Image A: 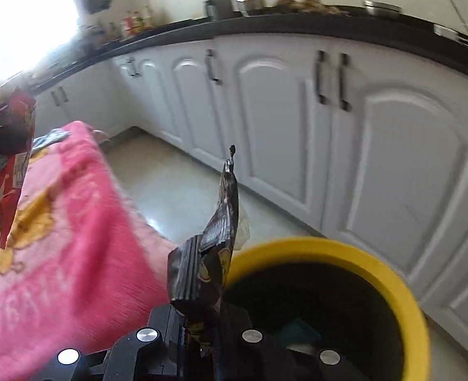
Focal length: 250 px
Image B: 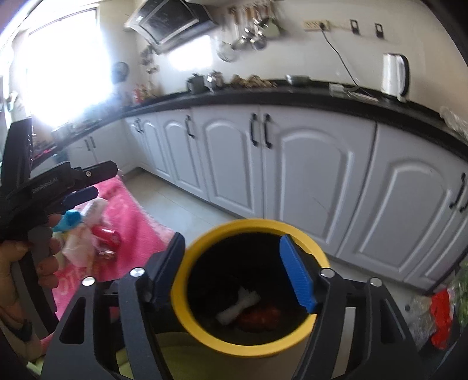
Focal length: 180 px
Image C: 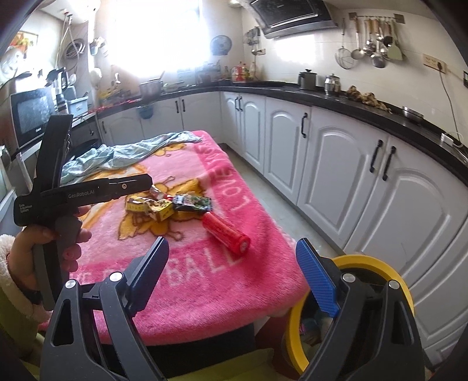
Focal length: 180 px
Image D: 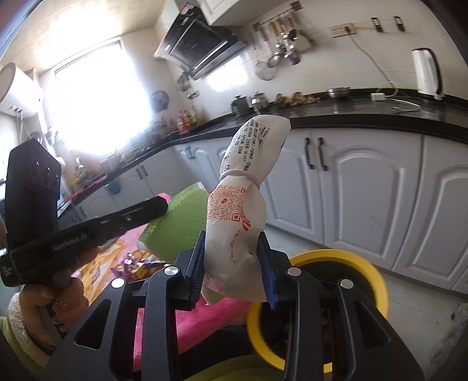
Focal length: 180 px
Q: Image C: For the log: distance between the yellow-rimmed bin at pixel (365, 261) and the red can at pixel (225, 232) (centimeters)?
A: 29.4 centimeters
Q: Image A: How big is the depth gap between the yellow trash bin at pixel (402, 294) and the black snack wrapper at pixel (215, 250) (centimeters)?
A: 13.4 centimeters
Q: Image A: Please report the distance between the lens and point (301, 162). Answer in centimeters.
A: 72.1 centimeters
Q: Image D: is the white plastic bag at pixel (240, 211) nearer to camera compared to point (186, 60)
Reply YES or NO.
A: YES
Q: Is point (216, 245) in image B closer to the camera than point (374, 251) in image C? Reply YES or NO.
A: YES
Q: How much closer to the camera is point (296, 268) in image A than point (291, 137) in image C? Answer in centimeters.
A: 62.2 centimeters
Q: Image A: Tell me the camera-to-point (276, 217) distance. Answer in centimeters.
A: 101.0 centimeters
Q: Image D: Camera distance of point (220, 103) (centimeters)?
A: 172.9 centimeters
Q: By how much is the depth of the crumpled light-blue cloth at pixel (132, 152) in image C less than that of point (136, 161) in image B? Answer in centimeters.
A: 116.9 centimeters
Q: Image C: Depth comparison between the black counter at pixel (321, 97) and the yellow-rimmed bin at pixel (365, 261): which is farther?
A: The black counter
